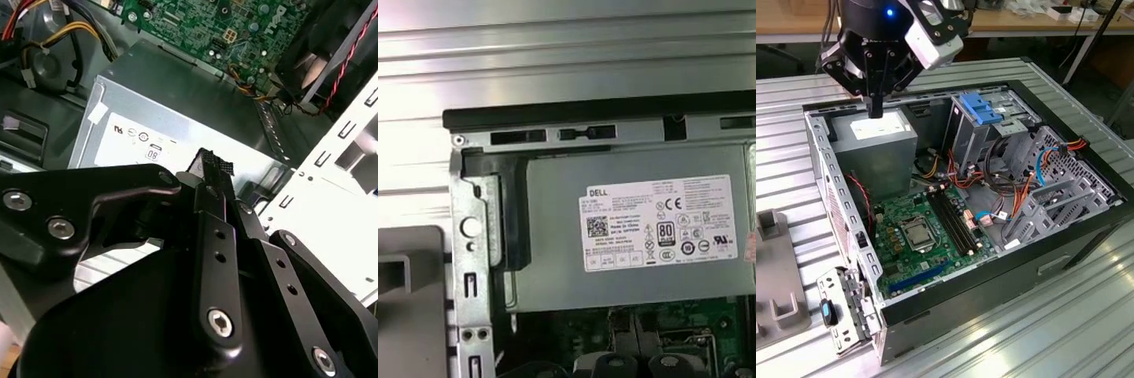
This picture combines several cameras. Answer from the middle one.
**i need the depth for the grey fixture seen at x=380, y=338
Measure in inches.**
15.0 inches

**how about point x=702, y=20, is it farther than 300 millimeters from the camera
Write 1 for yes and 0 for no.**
1

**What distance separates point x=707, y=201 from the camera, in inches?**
8.3 inches

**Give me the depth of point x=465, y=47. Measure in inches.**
15.2 inches

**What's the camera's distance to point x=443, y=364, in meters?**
0.377 meters

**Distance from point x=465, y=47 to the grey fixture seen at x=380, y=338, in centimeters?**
25.9 centimeters

